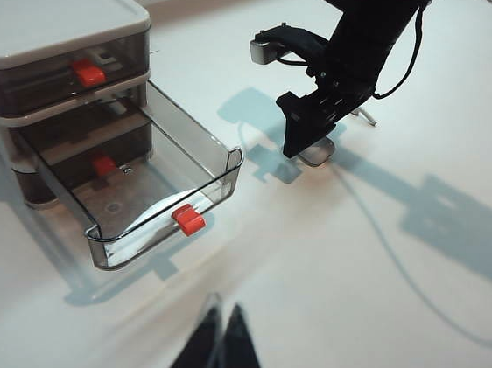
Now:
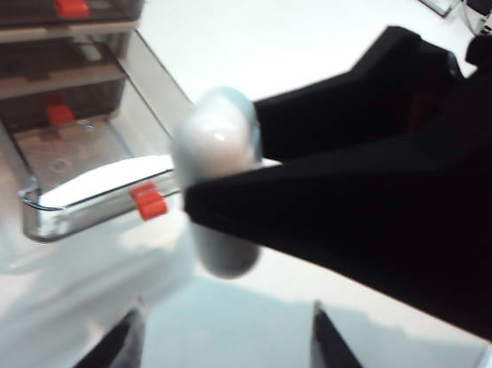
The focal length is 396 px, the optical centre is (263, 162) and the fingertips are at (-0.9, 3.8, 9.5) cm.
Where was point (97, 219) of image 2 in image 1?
[151, 243]
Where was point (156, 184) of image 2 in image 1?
[191, 203]
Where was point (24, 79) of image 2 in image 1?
[69, 143]
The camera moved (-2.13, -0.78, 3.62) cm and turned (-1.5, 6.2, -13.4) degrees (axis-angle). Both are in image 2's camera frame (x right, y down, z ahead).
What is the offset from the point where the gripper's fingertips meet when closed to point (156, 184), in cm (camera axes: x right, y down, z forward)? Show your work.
Match in image 1: (191, 203)
Lens distortion: small
Without the rotation = (191, 203) rotated by (1.5, -6.2, 13.4) degrees = (140, 170)
Disparity in x = 140 − 156 = -16 px
Pixels from centre = 140 − 263 = -123 px
Depth = (focal length × move right − pixels from centre × move ahead) / disparity = (396 × (-2.13) − (-123) × 3.62) / (-16) = (-843.48 − (-445.26)) / (-16) = -398.22 / (-16) = 24.9 cm
Right of the camera = (x − centre x) × depth / focal length = (156 − 263) × 24.9 / 396 = -6.7 cm
Down from the camera = (y − centre y) × depth / focal length = (184 − 162) × 24.9 / 396 = 1.4 cm
Offset = (right, down, depth) − fingertips = (-6.7, 1.4, 24.9) − (-0.9, 3.8, 9.5) = (-5.8, -2.4, 15.4) cm
Between the fingers? no
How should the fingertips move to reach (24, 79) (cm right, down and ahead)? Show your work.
Match in image 1: (69, 143)
Lens distortion: small
Without the rotation = (69, 143) rotated by (1.5, -6.2, 13.4) degrees = (24, 79)
Disparity in x = 24 − 24 = 0 px, too small to triangulate
Estimated depth ≈ 28.7 cm
Right of the camera = (x − centre x) × depth / focal length = (24 − 263) × 28.7 / 396 = -17.3 cm
Down from the camera = (y − centre y) × depth / focal length = (79 − 162) × 28.7 / 396 = -6.0 cm
Offset = (right, down, depth) − fingertips = (-17.3, -6.0, 28.7) − (-0.9, 3.8, 9.5) = (-16.4, -9.8, 19.2) cm
Between the fingers? no
